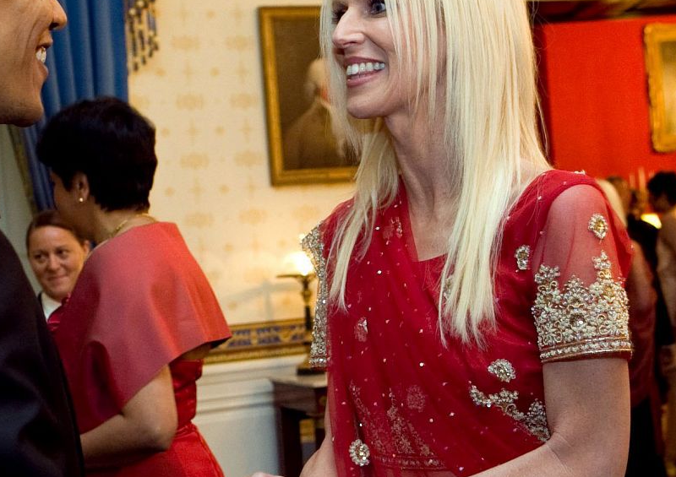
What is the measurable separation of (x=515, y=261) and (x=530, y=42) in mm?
445

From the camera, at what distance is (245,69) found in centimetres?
704

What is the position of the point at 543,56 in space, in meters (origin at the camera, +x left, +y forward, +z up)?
(-1.31, 7.82, 1.17)

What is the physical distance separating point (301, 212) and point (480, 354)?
5128 mm

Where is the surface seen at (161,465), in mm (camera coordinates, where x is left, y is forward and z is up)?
(458, 3196, -590)

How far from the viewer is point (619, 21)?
26.1 ft

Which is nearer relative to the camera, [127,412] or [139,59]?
[127,412]

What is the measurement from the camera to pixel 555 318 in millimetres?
1965

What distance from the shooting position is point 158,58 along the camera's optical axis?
6.86m

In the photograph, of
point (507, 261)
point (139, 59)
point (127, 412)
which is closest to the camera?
point (507, 261)

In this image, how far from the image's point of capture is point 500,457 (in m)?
2.06

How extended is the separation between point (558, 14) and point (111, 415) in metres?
5.38

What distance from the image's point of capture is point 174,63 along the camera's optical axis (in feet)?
22.6

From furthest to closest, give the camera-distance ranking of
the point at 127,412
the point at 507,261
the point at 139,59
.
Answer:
the point at 139,59 > the point at 127,412 > the point at 507,261

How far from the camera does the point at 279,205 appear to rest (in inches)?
280

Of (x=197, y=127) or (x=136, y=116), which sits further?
(x=197, y=127)

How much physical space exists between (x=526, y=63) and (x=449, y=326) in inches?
19.6

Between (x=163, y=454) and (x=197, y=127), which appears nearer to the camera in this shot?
(x=163, y=454)

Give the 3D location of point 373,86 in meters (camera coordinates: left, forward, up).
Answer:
(-0.07, 2.22, 0.28)

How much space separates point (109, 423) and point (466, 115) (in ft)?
4.59

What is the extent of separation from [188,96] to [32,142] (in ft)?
3.37

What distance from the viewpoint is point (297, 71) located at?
23.2 ft

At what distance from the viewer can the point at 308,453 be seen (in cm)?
700
